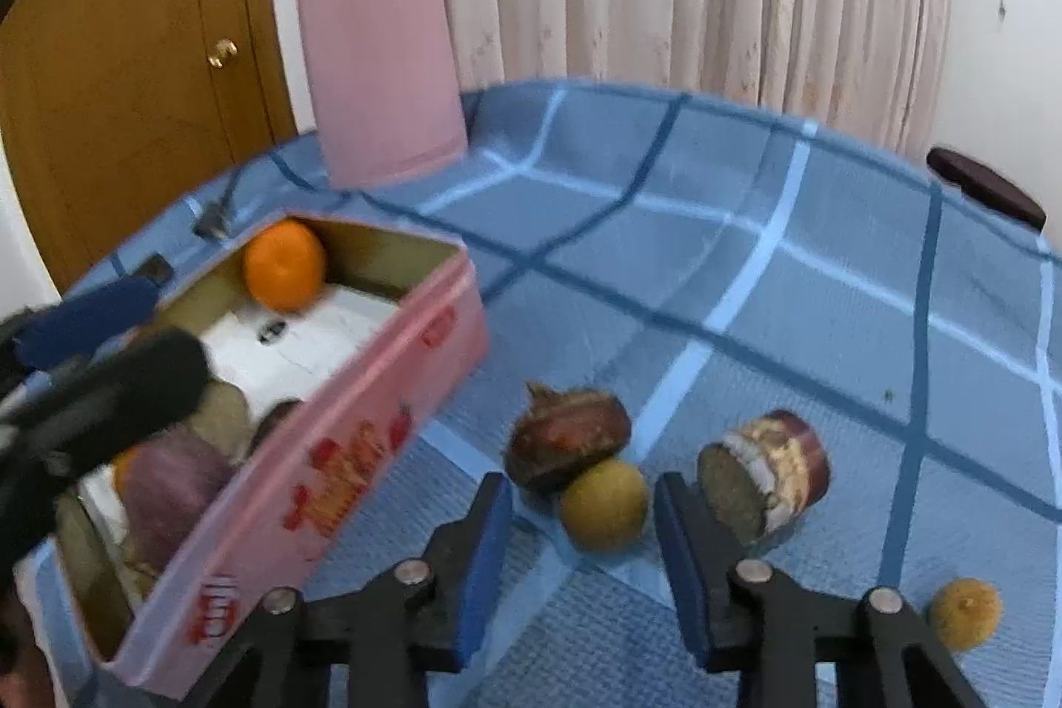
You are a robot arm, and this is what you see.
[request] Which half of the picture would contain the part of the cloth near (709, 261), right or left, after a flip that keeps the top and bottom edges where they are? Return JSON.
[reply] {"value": "left"}
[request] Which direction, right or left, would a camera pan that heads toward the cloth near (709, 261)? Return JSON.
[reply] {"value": "right"}
